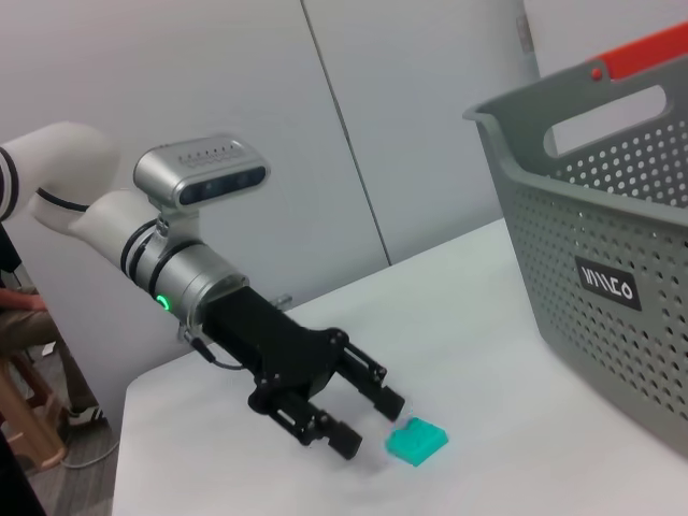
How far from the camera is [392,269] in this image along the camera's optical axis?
82.7 cm

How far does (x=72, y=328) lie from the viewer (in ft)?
2.61

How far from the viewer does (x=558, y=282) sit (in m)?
0.43

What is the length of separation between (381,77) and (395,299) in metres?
0.28

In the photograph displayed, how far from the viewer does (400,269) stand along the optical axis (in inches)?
32.17

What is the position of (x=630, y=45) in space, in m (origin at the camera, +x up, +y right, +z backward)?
(0.172, 0.223, -0.525)

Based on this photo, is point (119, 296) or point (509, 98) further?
point (119, 296)

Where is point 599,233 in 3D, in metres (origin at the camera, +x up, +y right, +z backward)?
(0.014, 0.132, -0.349)

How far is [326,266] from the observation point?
856 millimetres

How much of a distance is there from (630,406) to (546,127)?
23.1cm

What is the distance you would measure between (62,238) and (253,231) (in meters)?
0.22

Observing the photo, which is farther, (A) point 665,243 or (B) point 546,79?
(B) point 546,79

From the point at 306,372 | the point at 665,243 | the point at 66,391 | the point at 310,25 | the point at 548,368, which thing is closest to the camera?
the point at 665,243

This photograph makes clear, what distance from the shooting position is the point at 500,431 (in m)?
0.45

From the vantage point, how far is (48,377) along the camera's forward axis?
345.8cm

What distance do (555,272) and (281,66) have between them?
1.556 ft

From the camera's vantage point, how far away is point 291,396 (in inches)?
16.64

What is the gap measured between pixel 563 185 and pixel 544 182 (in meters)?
0.02

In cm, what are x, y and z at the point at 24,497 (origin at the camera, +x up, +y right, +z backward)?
(-25.3, -34.9, -70.1)

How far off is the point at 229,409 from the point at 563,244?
366mm

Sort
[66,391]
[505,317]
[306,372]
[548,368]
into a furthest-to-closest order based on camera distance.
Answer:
1. [66,391]
2. [505,317]
3. [548,368]
4. [306,372]

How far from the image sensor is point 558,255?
41.4cm

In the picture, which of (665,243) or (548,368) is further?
(548,368)
